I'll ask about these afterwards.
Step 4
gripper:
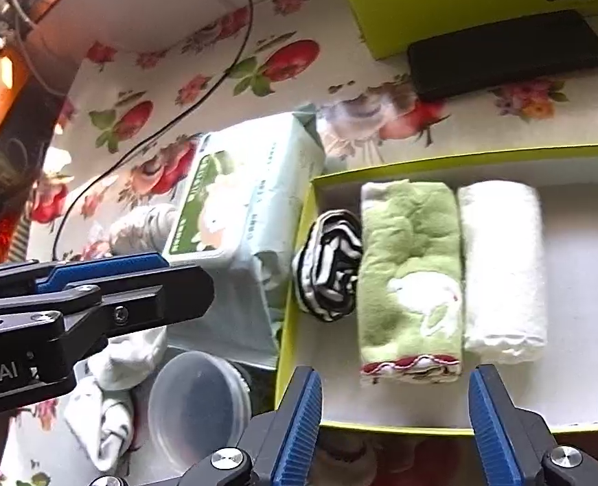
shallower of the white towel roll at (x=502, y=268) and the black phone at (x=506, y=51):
the white towel roll
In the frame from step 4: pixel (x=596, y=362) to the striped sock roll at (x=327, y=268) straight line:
15.9 centimetres
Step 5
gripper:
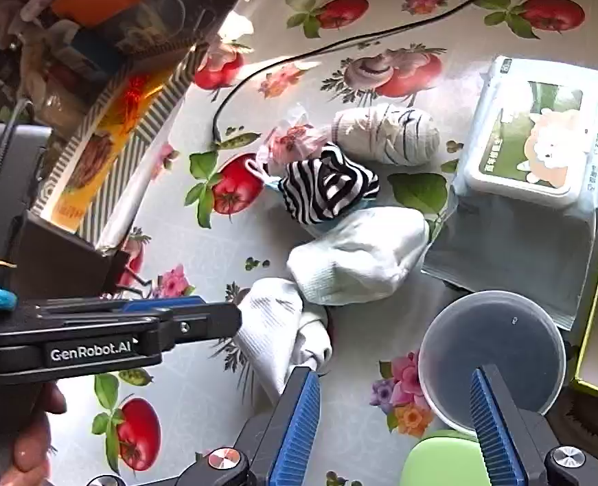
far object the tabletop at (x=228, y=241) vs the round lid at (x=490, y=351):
the tabletop
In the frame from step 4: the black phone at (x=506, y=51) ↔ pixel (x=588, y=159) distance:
13.9 centimetres
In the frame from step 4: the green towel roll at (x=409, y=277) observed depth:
21.2 centimetres
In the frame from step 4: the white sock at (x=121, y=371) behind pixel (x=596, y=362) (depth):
11.9 centimetres
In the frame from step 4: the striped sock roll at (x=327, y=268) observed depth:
24.1 centimetres
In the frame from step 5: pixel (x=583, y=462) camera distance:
6.1 centimetres
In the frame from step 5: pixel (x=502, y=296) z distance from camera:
18.2 centimetres
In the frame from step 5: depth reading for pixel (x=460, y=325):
18.8 centimetres
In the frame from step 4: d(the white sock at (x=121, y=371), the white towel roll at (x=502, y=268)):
27.2 centimetres
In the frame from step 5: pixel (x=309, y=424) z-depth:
10.8 centimetres
